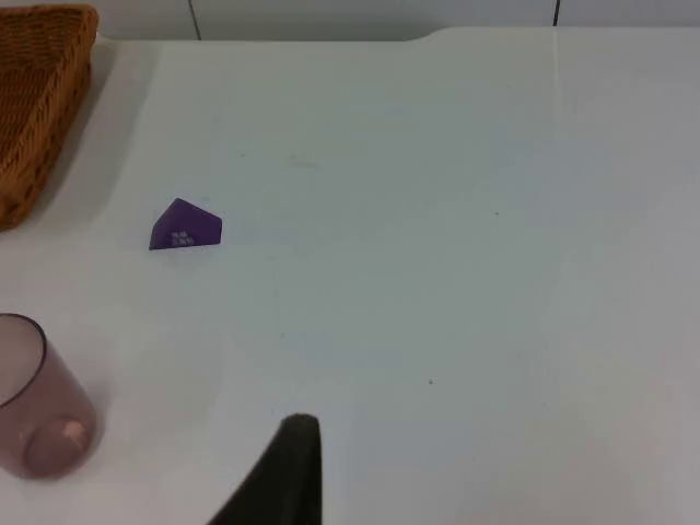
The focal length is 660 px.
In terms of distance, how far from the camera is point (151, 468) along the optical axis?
0.418m

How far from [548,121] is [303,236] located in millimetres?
252

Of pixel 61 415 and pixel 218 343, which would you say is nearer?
pixel 61 415

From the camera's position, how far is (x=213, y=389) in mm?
451

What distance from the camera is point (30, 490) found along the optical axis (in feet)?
1.361

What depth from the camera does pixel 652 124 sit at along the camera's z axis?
59.1cm

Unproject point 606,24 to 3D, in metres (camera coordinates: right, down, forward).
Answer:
(0.267, -0.267, 0.697)

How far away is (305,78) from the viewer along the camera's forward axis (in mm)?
684

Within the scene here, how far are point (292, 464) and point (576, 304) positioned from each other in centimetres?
41.2

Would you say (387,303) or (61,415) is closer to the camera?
(61,415)

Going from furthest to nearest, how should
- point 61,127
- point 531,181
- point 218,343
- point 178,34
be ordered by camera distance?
point 178,34
point 61,127
point 531,181
point 218,343

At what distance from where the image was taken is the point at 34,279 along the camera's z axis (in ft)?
1.737

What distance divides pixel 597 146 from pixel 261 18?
0.396 m

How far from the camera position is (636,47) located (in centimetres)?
67.0

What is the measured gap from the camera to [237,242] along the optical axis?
539 mm

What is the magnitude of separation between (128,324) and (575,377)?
31.6cm

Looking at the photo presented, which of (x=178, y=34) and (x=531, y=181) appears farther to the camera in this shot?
(x=178, y=34)

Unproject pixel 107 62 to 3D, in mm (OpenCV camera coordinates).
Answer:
(-262, -239, 733)

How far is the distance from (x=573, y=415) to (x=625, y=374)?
0.047 meters

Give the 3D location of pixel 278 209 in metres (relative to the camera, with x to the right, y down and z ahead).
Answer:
(-0.059, -0.061, 0.561)

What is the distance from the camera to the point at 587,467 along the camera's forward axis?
39.5 centimetres

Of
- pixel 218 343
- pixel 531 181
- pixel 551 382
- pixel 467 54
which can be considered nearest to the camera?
pixel 551 382
